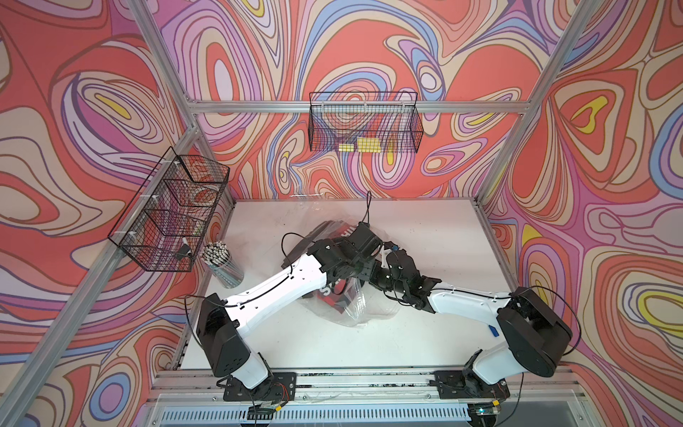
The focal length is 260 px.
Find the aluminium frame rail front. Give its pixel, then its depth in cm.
(341, 398), 73.9 cm
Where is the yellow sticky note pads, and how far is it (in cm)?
(364, 146), 84.7 cm
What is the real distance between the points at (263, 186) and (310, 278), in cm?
83.7
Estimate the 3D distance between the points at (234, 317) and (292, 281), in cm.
10.9
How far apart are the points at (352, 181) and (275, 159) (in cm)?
35.2
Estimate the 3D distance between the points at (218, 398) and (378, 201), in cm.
95.1
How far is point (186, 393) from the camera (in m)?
0.74
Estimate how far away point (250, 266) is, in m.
1.00
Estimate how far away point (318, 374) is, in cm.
78.0
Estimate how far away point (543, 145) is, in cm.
86.0
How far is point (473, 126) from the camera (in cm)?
100.8
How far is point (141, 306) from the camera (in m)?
0.72
